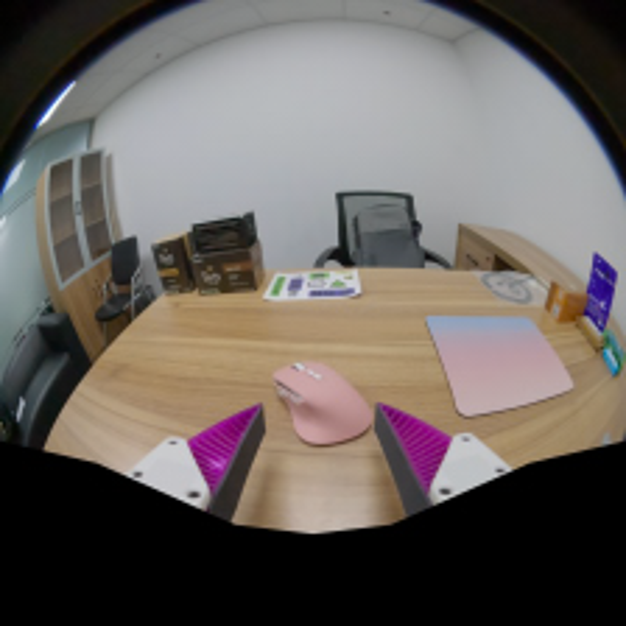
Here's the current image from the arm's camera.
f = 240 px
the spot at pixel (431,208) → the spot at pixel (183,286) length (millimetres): 1656
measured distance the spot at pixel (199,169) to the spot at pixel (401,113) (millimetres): 1539
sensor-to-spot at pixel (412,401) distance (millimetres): 256
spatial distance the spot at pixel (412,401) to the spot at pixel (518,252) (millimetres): 966
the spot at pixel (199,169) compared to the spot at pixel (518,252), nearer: spot at pixel (518,252)
